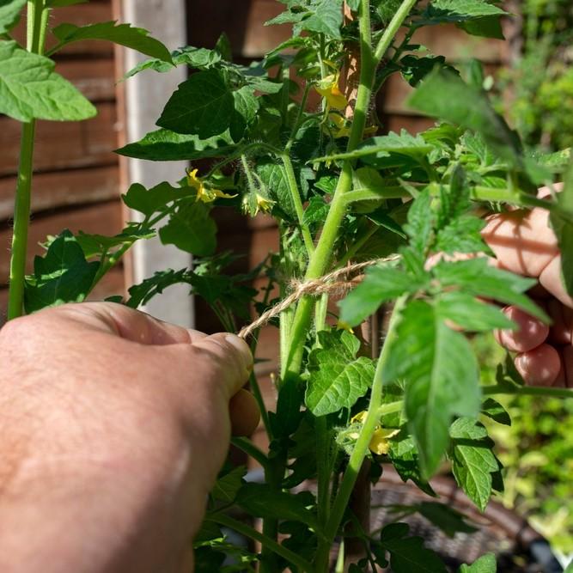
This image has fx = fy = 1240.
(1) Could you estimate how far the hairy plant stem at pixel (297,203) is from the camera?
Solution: 608 mm
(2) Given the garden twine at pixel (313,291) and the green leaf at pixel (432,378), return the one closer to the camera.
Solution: the green leaf
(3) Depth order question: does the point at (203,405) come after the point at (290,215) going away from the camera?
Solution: no
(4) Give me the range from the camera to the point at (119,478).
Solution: 448 mm
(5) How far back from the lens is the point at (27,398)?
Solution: 486 mm
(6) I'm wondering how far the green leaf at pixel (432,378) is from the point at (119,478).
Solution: 118 mm
